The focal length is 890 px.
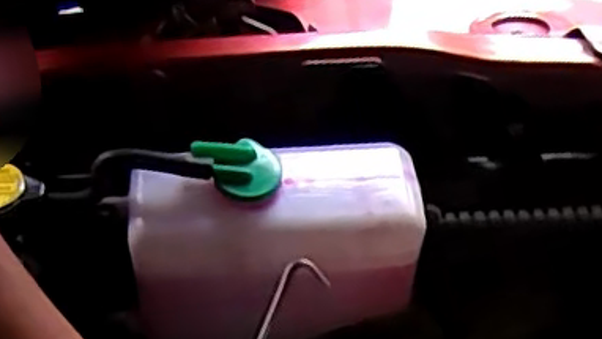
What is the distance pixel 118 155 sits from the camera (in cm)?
53.4

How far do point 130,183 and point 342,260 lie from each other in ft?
0.463

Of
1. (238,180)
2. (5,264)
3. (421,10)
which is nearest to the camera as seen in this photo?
(5,264)

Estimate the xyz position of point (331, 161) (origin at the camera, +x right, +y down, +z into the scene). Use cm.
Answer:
(1.8, -0.5, 55.6)

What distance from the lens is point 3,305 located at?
0.362 metres

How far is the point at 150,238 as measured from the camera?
53.6 cm

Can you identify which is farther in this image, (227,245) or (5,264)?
(227,245)

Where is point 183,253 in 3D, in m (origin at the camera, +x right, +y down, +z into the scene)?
(-0.071, 0.050, 0.537)

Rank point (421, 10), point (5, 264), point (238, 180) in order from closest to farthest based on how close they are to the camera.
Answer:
point (5, 264) < point (238, 180) < point (421, 10)

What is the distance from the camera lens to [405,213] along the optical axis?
21.35 inches

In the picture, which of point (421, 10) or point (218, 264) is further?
point (421, 10)

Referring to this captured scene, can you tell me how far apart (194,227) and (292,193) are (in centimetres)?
6.3

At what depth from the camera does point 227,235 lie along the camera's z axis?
52.9 centimetres

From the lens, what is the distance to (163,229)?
53.2 centimetres

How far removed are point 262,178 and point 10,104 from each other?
17.5cm

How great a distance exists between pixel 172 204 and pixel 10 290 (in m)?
0.181

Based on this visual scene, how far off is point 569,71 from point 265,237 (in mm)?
229

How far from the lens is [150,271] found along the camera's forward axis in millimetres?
546

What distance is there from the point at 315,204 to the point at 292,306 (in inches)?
2.74

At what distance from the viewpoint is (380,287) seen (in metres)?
0.572

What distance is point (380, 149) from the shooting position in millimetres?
570

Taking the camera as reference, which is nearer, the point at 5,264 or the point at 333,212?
the point at 5,264

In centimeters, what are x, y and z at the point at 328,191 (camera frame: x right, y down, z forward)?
(1.6, 1.3, 54.4)
